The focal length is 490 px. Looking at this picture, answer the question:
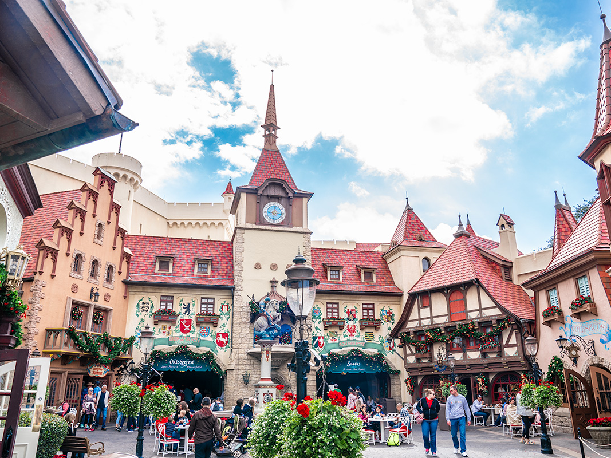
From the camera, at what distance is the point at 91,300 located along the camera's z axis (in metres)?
23.6

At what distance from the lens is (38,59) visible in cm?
360

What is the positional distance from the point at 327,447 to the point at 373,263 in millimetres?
26466

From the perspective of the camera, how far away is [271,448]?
7.52 metres

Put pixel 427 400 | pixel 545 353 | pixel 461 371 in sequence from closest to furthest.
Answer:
pixel 427 400 < pixel 545 353 < pixel 461 371

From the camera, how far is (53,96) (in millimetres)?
3810

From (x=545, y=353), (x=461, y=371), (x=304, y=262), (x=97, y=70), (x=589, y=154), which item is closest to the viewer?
(x=97, y=70)

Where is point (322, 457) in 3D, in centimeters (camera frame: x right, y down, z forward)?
(22, 309, 662)

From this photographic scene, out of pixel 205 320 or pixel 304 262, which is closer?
pixel 304 262

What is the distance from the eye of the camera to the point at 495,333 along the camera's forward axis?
23917 mm

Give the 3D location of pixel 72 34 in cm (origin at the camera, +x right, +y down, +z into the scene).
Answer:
(-177, -148, 372)

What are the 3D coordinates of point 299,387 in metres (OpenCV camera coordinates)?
(-0.09, 2.53, 7.79)

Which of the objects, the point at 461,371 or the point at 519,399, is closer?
the point at 519,399

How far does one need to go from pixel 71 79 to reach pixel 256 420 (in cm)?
597

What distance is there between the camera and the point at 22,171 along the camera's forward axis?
1200 centimetres

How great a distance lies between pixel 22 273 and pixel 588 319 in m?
17.7

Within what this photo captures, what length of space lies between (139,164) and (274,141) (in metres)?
13.3

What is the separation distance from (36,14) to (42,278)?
19939mm

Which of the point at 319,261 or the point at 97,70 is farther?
the point at 319,261

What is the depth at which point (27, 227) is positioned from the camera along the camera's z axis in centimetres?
2320

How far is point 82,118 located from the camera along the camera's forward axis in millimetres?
3831

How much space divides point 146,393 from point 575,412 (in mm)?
14476

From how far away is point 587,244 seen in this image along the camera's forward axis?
1776 cm
